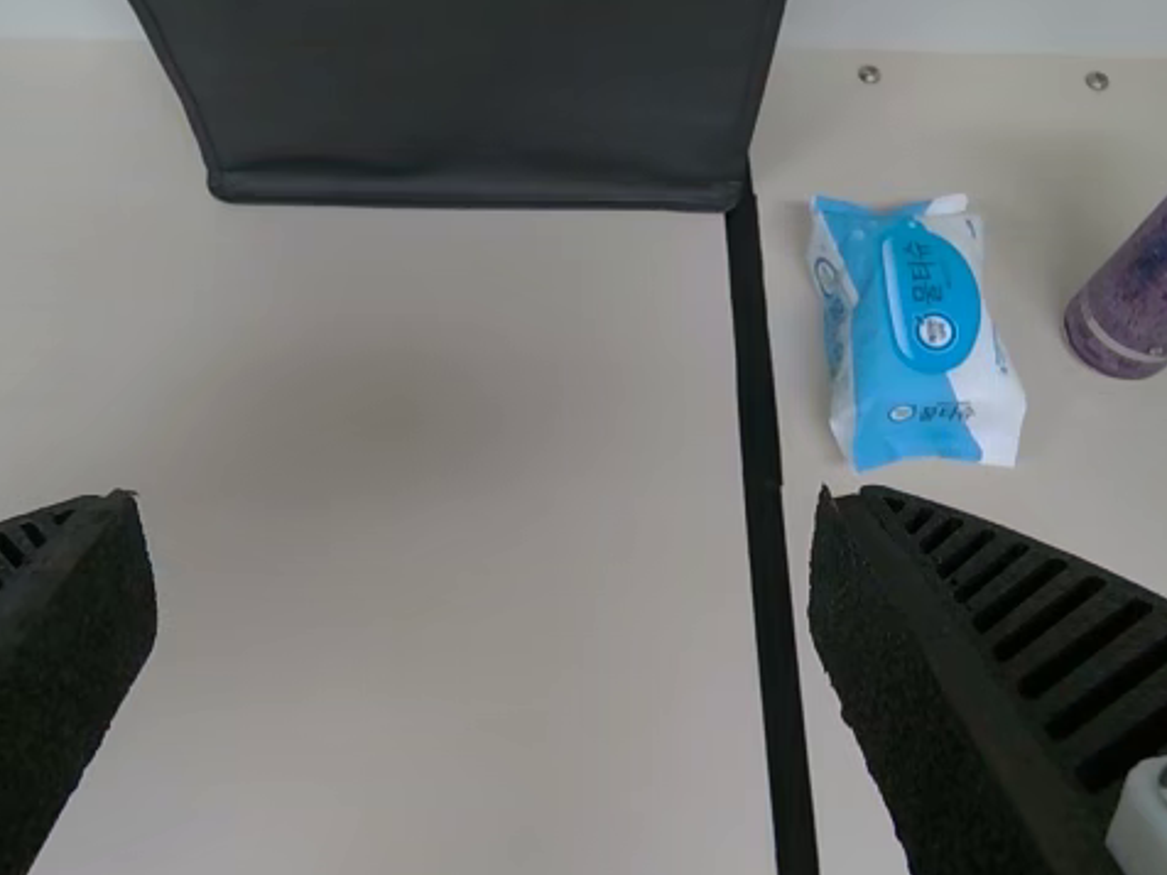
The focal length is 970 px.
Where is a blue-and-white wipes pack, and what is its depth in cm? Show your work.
Position in the image: (927, 383)
Edge pixels: (900, 208), (934, 458)
Apparent span = sqrt((934 - 900)**2 + (458 - 208)**2) = 252 px
Real span ~ 12.6 cm
Depth = focal length * real span / apparent span = 970 * 12.6 / 252 = 48.5 cm
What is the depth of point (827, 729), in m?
0.421
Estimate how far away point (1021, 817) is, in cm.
6.7
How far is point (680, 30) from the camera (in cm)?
43.4
